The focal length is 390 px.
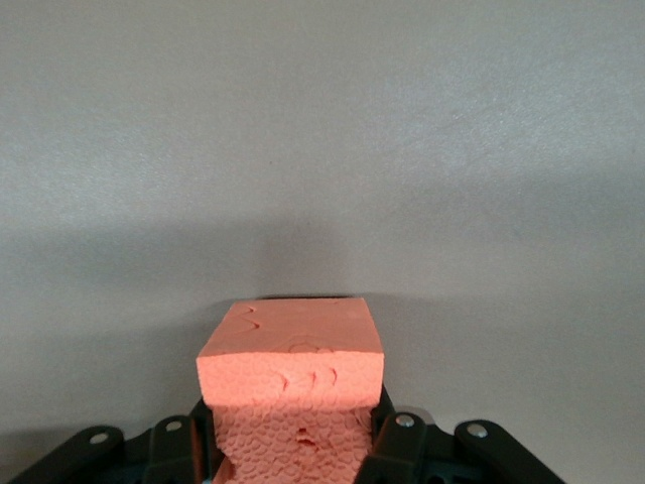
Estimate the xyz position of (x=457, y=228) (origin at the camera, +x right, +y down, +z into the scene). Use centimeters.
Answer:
(6.3, -0.7, 18.6)

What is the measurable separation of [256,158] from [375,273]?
0.08m

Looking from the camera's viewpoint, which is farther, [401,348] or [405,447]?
[401,348]

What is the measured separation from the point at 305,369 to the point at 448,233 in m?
0.10

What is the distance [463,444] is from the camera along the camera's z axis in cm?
10.8

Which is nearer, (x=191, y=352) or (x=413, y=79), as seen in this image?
(x=413, y=79)

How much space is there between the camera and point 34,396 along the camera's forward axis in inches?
7.95

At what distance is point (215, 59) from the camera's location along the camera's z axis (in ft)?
0.58

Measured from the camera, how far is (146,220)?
0.616 feet

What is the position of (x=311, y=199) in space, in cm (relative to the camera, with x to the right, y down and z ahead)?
(-0.6, -2.1, 18.4)

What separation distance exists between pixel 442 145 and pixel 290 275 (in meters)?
0.09

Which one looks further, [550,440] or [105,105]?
[550,440]

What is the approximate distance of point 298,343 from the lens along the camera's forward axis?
12.3cm

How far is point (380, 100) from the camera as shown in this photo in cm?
17.8

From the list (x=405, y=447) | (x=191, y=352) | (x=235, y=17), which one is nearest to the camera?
(x=405, y=447)

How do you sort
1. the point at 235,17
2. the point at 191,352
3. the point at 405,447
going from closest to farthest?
1. the point at 405,447
2. the point at 235,17
3. the point at 191,352

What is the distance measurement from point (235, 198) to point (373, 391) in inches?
4.32

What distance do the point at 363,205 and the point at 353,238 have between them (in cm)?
1.6

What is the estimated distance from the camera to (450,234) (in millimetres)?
186

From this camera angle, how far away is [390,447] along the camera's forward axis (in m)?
0.10

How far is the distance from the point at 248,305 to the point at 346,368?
0.06 metres

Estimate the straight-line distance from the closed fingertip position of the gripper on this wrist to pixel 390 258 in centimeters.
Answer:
7.2

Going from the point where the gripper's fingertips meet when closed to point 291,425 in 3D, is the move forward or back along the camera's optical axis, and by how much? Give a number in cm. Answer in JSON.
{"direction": "back", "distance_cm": 4.4}

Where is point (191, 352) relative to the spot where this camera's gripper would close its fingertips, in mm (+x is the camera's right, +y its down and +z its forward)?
(-56, -5, 33)

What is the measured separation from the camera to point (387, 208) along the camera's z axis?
0.18 m

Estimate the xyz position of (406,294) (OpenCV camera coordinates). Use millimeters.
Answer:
(40, 25, 191)

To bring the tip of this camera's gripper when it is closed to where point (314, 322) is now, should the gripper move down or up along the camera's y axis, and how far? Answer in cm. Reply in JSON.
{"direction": "up", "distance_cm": 3.1}
